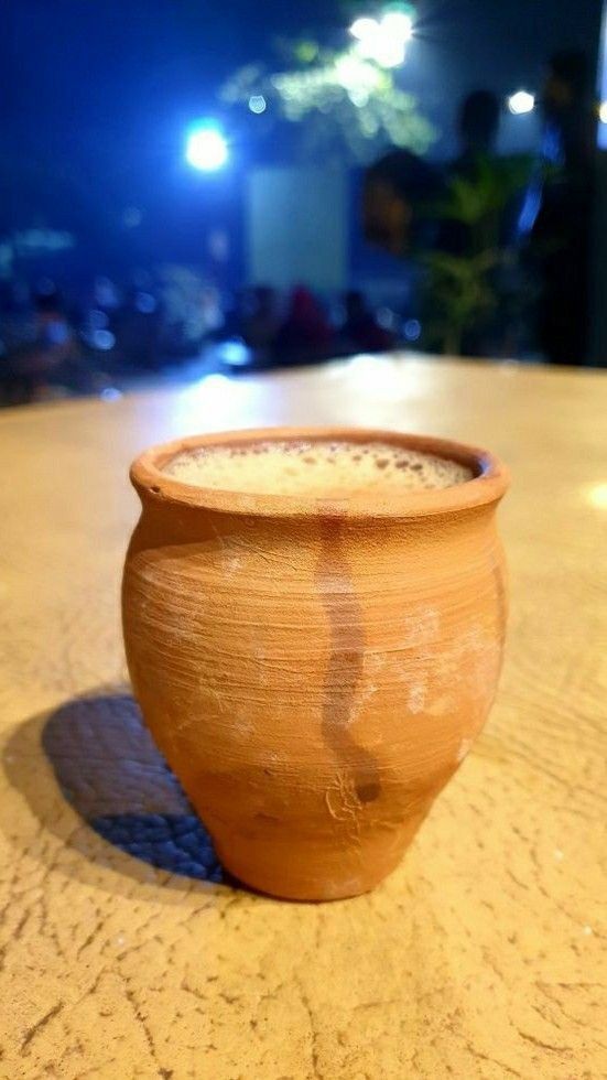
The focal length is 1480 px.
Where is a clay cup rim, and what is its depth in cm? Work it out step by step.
Pixel: (315, 506)
Endpoints: (130, 476), (507, 479)
Apparent size = sqrt((507 - 130)^2 + (479 - 476)^2) = 377 px
True size ≈ 7.2 cm
Depth = focal length * true size / apparent size = 1480 * 7.2 / 377 = 28.3 cm
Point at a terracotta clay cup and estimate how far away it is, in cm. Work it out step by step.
Pixel: (315, 659)
Endpoints: (299, 897), (332, 428)
Apparent size = sqrt((332 - 299)^2 + (897 - 428)^2) = 470 px
True size ≈ 8.8 cm
Depth = focal length * true size / apparent size = 1480 * 8.8 / 470 = 27.7 cm
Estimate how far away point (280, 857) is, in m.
0.30
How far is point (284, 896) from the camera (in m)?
0.30
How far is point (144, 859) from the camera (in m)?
0.32
